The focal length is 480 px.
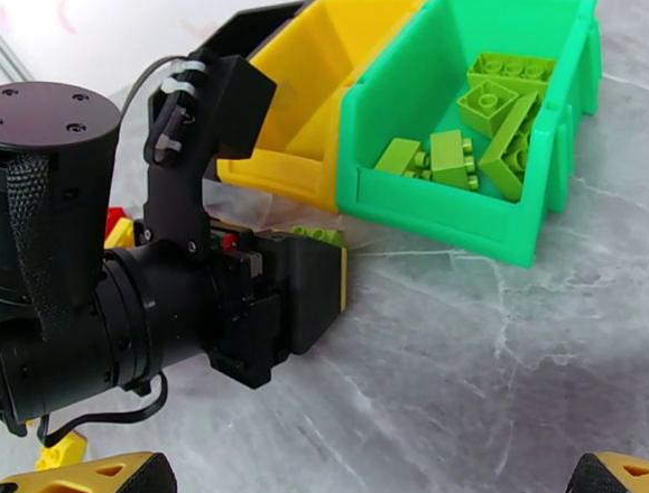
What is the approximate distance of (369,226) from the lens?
0.998ft

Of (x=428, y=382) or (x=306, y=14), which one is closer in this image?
(x=428, y=382)

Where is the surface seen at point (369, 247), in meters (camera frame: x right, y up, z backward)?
(0.028, 0.000, -0.294)

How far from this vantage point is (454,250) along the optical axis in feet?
0.872

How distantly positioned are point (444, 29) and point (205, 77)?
0.188 meters

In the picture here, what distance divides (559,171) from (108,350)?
0.219 m

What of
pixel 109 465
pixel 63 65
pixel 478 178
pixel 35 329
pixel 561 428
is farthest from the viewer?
pixel 63 65

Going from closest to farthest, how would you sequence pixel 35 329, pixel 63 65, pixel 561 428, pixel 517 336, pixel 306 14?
pixel 35 329 < pixel 561 428 < pixel 517 336 < pixel 306 14 < pixel 63 65

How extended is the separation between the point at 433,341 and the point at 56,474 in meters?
0.200

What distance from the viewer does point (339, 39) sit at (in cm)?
39.7

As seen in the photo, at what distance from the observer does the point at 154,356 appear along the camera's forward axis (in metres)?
0.182

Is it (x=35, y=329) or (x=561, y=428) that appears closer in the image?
(x=35, y=329)

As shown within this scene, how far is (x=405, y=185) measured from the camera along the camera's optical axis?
0.247 meters

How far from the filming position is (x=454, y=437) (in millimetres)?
205

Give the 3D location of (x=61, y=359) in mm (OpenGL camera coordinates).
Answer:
(-97, -40, -148)

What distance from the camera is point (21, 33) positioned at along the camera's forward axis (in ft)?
2.112

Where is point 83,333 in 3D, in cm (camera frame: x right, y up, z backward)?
(-9.1, -3.2, -15.7)

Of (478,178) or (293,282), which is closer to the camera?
(293,282)

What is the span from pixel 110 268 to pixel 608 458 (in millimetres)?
181

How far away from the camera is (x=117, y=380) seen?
0.172 meters

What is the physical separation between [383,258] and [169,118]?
5.97 inches

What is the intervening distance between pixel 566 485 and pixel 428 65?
10.46 inches

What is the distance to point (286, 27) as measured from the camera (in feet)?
1.181
